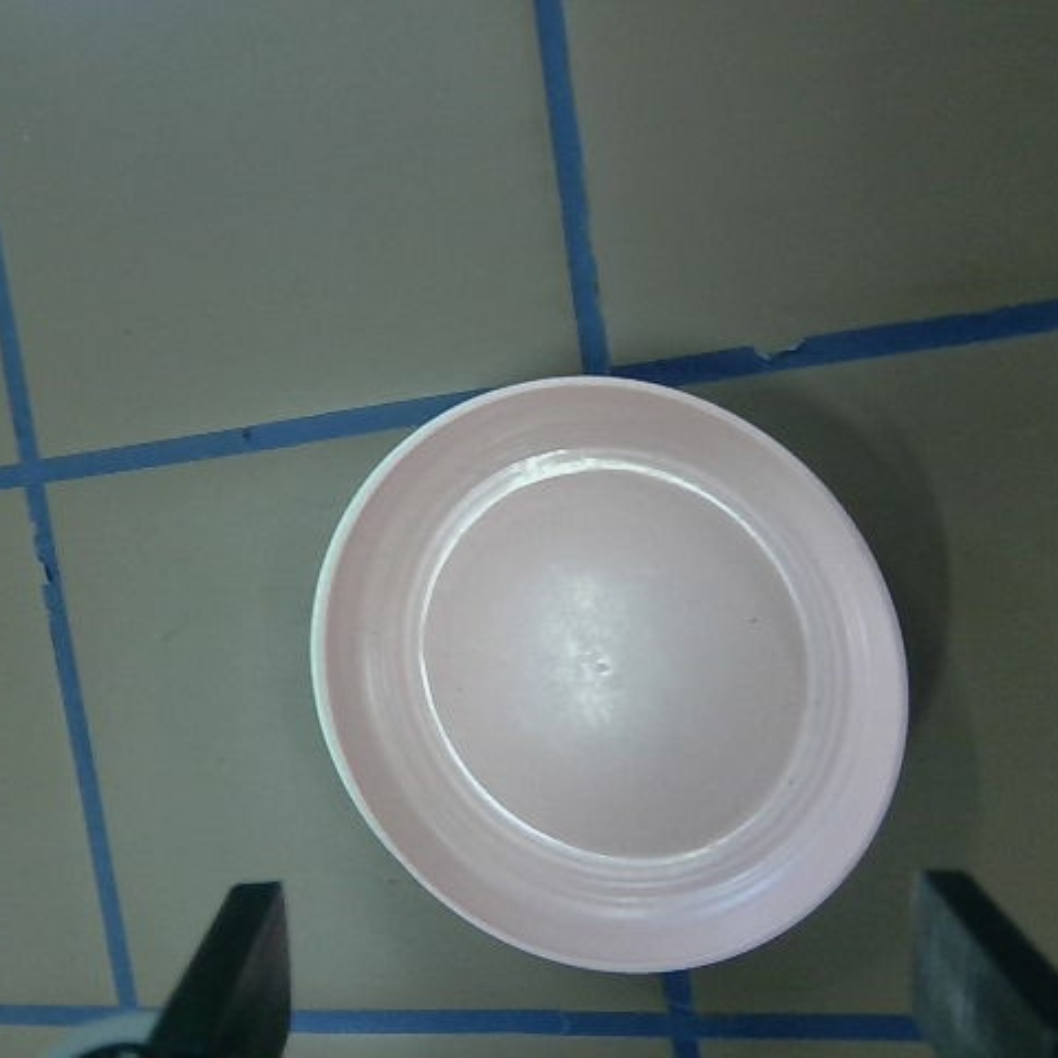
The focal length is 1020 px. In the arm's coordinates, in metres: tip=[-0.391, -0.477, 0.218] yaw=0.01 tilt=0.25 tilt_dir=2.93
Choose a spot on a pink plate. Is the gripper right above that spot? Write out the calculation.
Pink plate: at (607, 651)
Going straight down, the gripper lands at: (693, 657)
Error right in the picture ~ -0.031 m
Error up in the picture ~ 0.001 m
Picture right, in the arm's axes = (cos(yaw), sin(yaw)) = (cos(0.01), sin(0.01)) = (1.000, 0.010)
Picture up, in the arm's axes = (-sin(yaw), cos(yaw)) = (-0.010, 1.000)
Move = error right * picture right + error up * picture up = -0.031 * (1.000, 0.010) + 0.001 * (-0.010, 1.000) = (-0.031, 0.001) m
New position = tip + move = (-0.391, -0.477) + (-0.031, 0.001) = (-0.422, -0.476) m
Length of the move = sqrt((-0.031)**2 + 0.001**2) = 0.031 m
Lined up (within 0.02 m)? 0.031 >= 0.02, so no
